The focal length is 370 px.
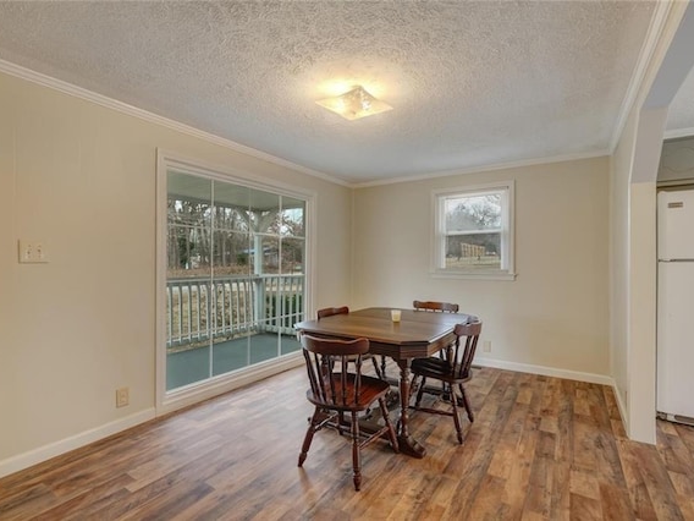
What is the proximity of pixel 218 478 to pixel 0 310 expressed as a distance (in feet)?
4.98

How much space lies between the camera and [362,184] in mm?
5100

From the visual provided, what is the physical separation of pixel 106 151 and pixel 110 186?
0.24 metres

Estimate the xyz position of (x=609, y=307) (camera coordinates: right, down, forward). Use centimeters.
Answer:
(250, 45, 366)

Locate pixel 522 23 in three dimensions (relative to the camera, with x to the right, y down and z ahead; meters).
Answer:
(0.80, -1.08, 1.73)

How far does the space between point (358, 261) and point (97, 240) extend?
3.27m

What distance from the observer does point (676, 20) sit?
60.7 inches

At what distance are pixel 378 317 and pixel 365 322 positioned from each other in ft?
0.89

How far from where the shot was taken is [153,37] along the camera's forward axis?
70.9 inches

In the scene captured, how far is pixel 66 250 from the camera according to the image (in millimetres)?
2274

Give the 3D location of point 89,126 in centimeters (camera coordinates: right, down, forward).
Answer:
(-169, -88, 239)

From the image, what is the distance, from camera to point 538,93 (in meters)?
2.45

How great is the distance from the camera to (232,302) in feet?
11.6

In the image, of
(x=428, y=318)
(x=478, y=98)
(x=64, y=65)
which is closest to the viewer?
(x=64, y=65)

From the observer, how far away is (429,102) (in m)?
2.55

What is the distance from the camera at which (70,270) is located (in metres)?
2.29

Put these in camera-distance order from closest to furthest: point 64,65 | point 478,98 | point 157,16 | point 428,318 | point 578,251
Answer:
point 157,16 → point 64,65 → point 478,98 → point 428,318 → point 578,251

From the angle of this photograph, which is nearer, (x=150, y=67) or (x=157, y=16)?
(x=157, y=16)

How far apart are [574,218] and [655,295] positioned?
59.3 inches

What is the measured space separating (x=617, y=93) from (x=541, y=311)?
222 centimetres

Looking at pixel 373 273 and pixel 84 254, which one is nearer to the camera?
pixel 84 254

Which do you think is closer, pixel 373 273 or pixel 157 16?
pixel 157 16

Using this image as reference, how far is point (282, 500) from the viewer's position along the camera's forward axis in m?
1.85
